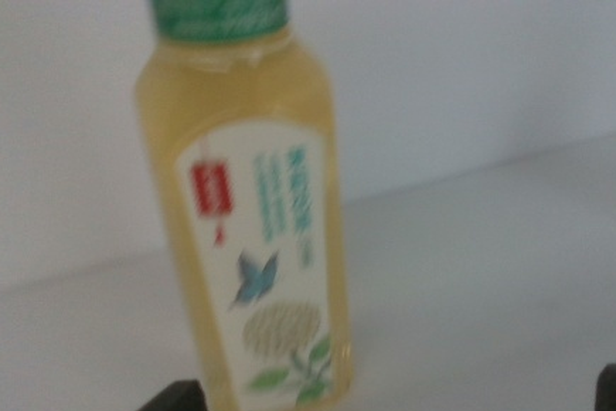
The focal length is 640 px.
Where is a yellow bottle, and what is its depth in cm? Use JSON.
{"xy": [232, 85], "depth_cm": 19.6}
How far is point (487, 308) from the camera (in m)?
0.333
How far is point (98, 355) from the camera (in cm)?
31.6
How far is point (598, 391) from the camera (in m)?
0.116
